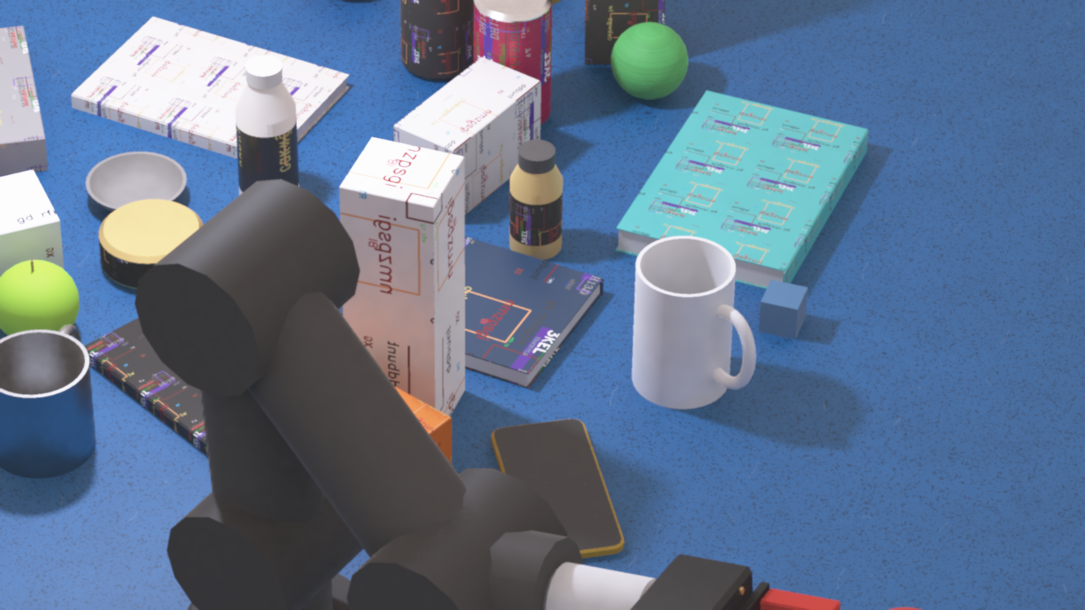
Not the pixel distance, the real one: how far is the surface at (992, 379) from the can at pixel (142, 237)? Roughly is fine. 2 ft.
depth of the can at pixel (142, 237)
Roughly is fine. 9 ft.
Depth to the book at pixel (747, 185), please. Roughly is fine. 10 ft.
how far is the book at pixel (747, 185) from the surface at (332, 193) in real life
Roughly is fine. 1 ft.
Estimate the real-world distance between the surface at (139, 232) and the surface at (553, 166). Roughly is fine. 1 ft.
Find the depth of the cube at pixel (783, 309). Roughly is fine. 9 ft.
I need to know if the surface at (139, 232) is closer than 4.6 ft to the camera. No.
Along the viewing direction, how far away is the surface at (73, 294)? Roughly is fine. 9 ft.
